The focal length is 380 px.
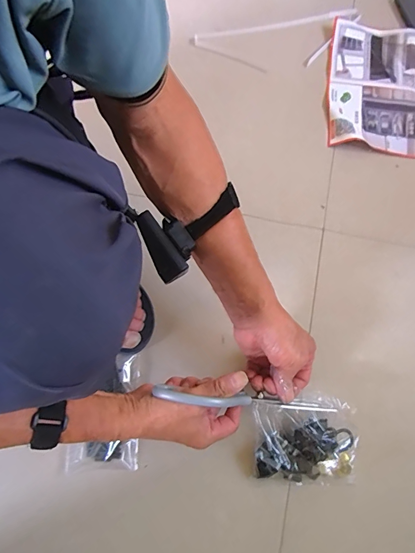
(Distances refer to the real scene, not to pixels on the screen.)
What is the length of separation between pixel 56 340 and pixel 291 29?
0.802m

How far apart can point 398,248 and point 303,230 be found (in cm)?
14.9

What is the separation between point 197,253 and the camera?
1.312 feet

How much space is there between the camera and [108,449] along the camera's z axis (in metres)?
0.452

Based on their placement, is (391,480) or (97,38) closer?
(97,38)

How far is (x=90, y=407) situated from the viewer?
0.349 metres

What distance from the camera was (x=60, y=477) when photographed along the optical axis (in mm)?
450

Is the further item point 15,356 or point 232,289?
point 232,289

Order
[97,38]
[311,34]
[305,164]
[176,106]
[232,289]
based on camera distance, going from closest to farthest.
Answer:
[97,38] < [176,106] < [232,289] < [305,164] < [311,34]

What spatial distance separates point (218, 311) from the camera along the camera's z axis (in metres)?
0.521

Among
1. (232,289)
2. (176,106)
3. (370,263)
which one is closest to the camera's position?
(176,106)

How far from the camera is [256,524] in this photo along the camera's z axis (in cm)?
42.2

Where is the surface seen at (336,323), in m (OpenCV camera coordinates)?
(0.184, 0.067, 0.516)

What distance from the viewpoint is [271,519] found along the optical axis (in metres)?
0.423

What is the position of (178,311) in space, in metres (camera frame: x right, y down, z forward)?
(-0.040, 0.050, 0.522)

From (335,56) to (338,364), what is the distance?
0.562 metres

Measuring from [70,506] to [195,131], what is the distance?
44.7cm

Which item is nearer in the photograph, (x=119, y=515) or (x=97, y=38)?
(x=97, y=38)

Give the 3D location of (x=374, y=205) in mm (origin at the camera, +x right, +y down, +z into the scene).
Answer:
(265, -112, 590)

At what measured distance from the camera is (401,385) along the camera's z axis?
47.4 centimetres

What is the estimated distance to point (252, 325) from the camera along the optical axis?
0.400 metres

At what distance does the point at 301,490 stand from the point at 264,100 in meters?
0.628

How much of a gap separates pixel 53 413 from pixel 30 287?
22.9 centimetres
